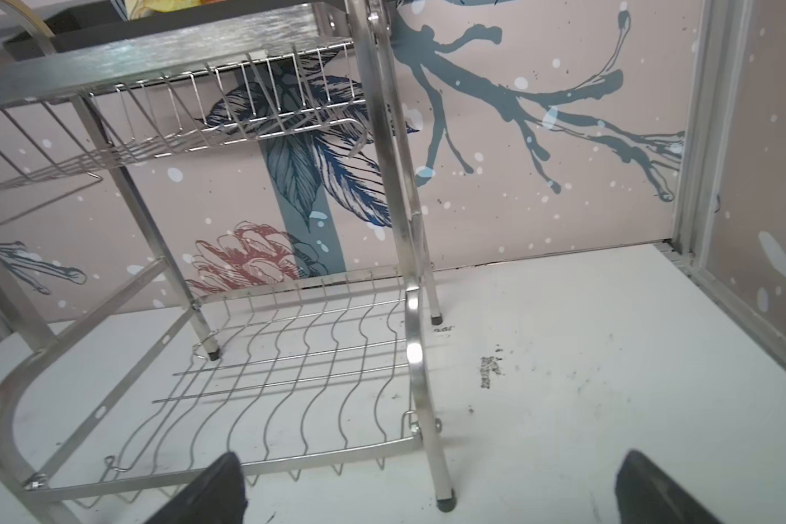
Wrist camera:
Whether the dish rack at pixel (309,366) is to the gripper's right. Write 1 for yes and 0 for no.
0
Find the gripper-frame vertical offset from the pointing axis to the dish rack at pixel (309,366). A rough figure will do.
It's 10 in down in the gripper's frame.
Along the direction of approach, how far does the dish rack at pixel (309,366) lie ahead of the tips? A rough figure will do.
I'd say 12 in.
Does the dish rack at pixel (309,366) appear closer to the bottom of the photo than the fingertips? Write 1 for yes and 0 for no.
0.
